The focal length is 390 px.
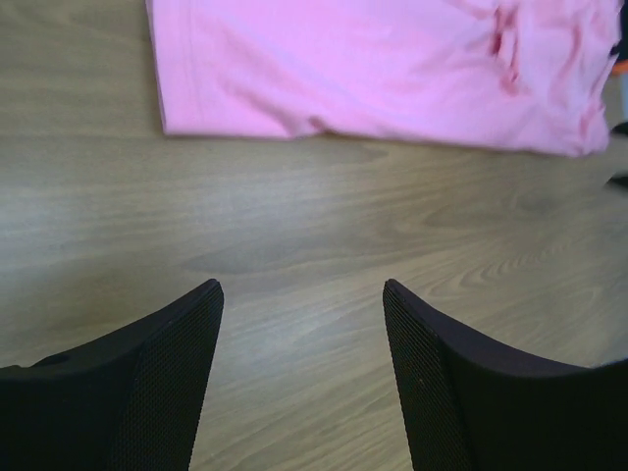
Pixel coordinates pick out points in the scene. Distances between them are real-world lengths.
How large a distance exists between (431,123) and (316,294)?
207 millimetres

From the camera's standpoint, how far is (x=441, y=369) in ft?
0.263

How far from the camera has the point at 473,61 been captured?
1.368 ft

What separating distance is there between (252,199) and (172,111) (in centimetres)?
7.4

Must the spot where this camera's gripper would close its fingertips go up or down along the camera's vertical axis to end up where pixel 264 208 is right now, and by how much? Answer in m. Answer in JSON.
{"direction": "up", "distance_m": 0.039}

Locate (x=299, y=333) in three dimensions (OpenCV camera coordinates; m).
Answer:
(-0.012, 0.067, 0.279)

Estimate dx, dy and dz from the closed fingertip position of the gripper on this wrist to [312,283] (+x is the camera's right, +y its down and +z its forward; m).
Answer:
(0.003, 0.015, 0.138)

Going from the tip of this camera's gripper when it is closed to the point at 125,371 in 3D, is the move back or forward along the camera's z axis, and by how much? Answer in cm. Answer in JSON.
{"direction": "back", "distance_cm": 7.5}

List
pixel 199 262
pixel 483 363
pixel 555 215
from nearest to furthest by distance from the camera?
pixel 483 363 → pixel 199 262 → pixel 555 215

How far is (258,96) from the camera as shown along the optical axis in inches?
10.59

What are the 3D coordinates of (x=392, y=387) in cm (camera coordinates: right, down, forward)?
(6.5, 12.5, 32.7)

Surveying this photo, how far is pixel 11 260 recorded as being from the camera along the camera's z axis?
19.0 centimetres

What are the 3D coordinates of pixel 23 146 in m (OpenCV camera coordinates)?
(-0.151, -0.049, 0.195)

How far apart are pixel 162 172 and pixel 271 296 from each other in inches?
4.26

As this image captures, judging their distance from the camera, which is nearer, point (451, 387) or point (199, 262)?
point (451, 387)

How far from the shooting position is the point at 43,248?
198 mm

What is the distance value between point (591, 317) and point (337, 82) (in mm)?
507

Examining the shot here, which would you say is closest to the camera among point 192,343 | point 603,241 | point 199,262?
point 192,343

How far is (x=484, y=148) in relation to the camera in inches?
16.67

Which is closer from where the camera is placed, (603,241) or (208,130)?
(208,130)

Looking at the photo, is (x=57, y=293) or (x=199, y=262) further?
(x=199, y=262)

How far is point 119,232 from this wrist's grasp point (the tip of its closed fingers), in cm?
12.9

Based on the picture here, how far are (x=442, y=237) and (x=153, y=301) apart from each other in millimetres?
266

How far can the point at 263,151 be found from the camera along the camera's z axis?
27.1 centimetres

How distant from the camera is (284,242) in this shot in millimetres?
276

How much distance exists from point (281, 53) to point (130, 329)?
0.248 meters

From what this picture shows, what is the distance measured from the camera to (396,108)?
34.6 cm
